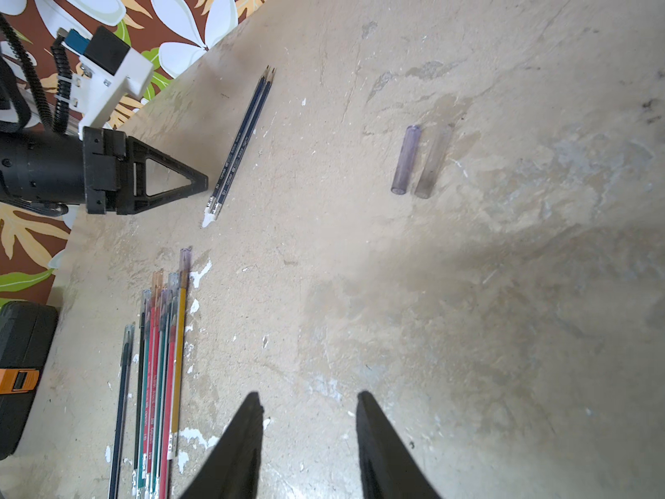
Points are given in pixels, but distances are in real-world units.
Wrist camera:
For the log: distance between the point at column 136, row 233 and the point at column 113, row 356?

Approximately 172 millimeters

Of the point at column 144, row 206 and the point at column 113, row 356, which has the smaller depth?

The point at column 144, row 206

At what distance from the camera does the point at column 468, row 97 appear?

Approximately 200 millimeters

the depth at the point at column 89, row 280?

Approximately 466 millimeters

How far does the point at column 550, row 347 lie from the point of view of this shot?

Approximately 143 millimeters

Which is the far one, the point at column 136, row 233 or the point at column 493, row 185?

The point at column 136, row 233

